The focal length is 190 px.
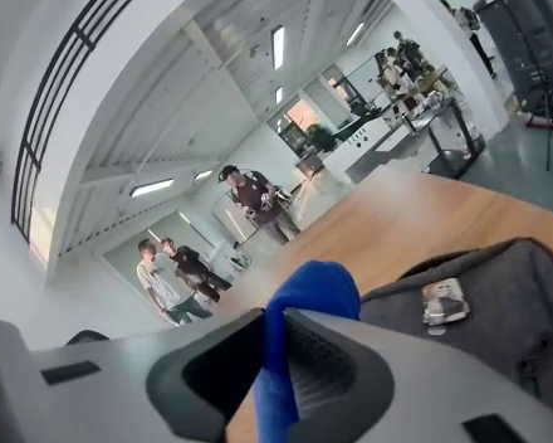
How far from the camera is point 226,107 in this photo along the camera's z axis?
3619mm

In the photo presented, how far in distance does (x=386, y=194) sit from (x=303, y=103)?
5.11 meters

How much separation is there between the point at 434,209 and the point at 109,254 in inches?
191.36

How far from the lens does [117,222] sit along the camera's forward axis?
3.61 metres

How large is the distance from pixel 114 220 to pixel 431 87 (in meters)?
6.33

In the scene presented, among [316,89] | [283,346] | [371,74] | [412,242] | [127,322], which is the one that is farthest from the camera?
[316,89]

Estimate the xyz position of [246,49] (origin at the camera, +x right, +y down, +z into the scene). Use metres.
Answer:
(-0.440, -2.623, 2.274)

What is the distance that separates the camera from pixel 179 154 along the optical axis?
12.178 ft

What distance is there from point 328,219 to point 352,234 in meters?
0.20

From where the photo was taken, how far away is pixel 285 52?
3.13 m

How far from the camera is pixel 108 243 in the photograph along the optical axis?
3.29 m

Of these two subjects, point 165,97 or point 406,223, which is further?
point 165,97

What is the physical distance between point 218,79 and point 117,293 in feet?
13.89

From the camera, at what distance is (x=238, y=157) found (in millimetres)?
5142

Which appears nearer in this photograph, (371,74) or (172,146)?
(172,146)

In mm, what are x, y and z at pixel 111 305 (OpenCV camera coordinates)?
(-3003, 1552, 2644)

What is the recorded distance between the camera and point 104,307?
2520 mm

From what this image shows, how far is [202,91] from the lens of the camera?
2476 millimetres

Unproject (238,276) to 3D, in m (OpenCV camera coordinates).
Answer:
(-0.958, 1.377, 4.619)

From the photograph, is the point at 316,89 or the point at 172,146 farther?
the point at 316,89

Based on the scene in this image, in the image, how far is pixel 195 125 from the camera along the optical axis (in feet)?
10.69

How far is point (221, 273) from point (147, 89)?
13.599ft

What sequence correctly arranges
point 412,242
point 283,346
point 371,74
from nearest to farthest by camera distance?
point 283,346 < point 412,242 < point 371,74
